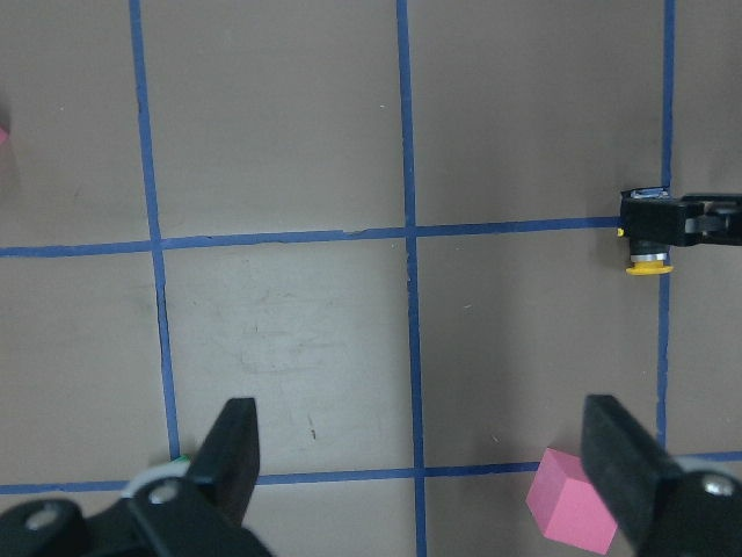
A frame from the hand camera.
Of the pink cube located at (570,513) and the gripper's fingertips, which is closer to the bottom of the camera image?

the pink cube located at (570,513)

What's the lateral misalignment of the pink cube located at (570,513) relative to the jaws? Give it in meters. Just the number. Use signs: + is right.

0.148

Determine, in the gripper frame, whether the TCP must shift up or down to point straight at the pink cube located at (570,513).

down

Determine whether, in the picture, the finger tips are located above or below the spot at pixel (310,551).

above

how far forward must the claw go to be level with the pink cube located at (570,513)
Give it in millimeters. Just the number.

275

